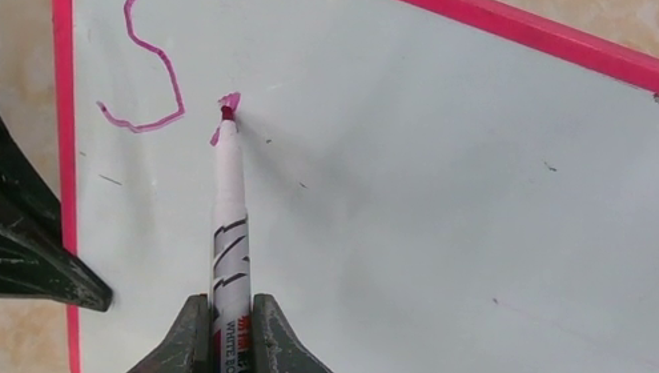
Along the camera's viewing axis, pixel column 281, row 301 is 22.1 cm out.
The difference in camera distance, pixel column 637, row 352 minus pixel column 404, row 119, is 3.1 cm.
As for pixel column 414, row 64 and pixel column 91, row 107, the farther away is pixel column 91, row 107.
